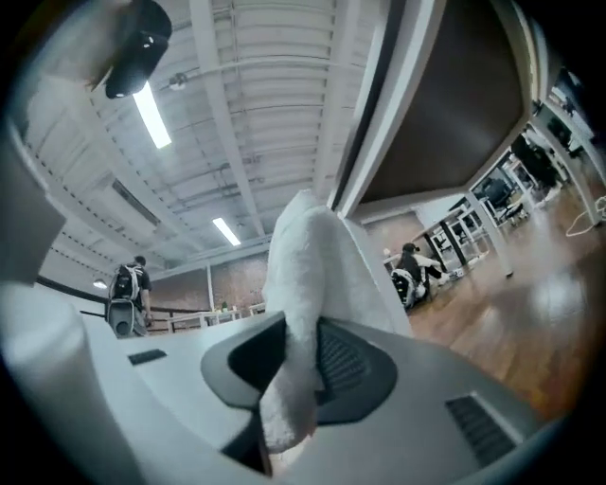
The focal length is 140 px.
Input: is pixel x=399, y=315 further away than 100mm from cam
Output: yes
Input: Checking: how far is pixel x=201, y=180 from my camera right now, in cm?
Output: 224.8cm from the camera.
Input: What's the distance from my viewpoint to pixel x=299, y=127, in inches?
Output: Pixel x=299, y=127 sits about 79.7in away.
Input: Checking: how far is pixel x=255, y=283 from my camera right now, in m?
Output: Its depth is about 3.980m.
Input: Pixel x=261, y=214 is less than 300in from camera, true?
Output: yes
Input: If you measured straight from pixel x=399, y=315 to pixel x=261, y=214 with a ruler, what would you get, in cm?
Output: roughly 384.2cm
